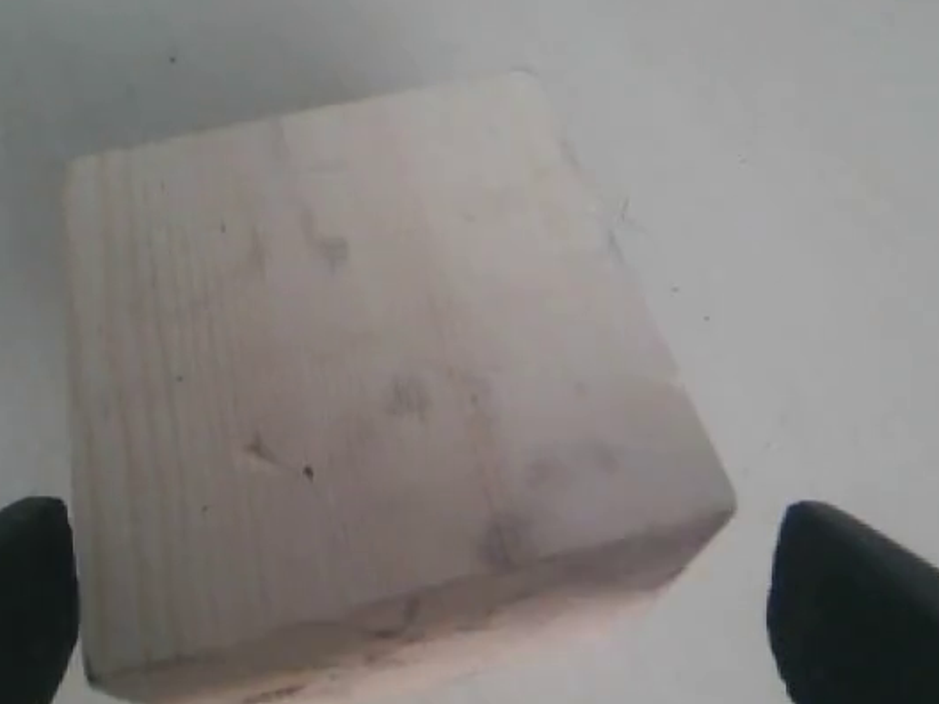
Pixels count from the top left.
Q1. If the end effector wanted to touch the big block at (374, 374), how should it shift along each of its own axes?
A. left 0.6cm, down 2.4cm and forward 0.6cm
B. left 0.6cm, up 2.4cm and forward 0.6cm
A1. B.

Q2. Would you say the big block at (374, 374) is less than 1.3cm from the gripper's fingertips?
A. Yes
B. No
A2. B.

